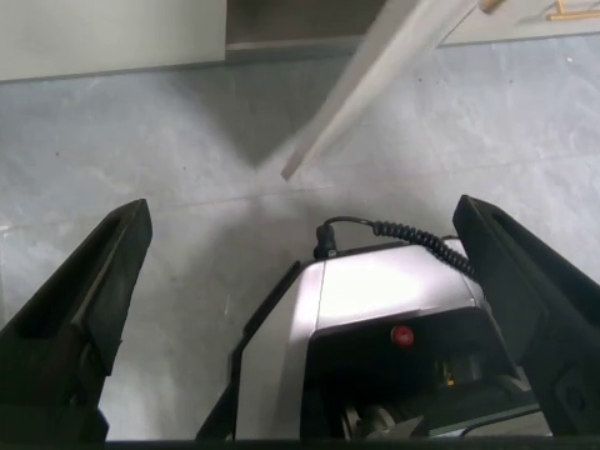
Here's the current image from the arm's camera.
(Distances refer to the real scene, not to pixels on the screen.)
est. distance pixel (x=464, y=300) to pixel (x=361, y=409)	8.3 inches.
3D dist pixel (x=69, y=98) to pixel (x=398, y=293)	27.0 inches.
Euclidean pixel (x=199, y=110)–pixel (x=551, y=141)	31.4 inches.
